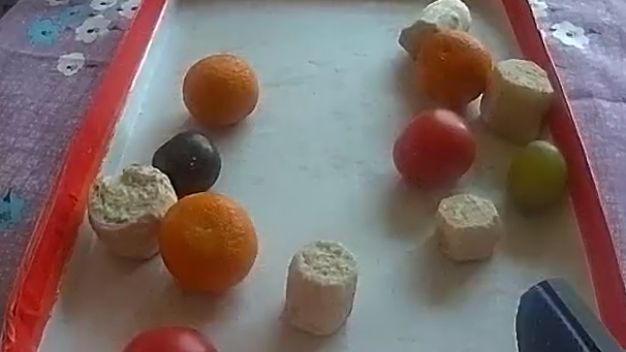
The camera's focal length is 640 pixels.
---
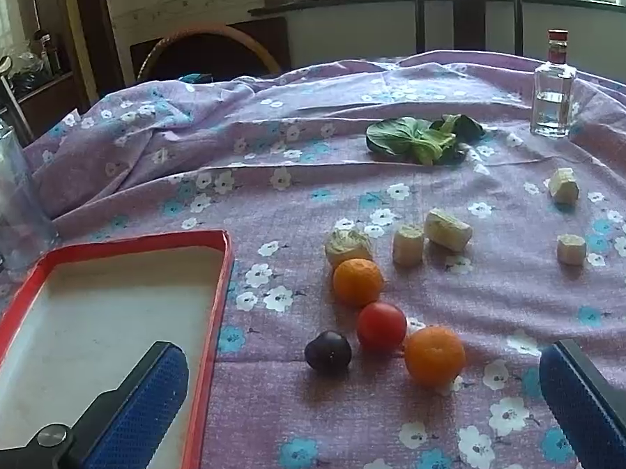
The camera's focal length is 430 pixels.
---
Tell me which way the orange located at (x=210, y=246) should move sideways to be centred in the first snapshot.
Right.
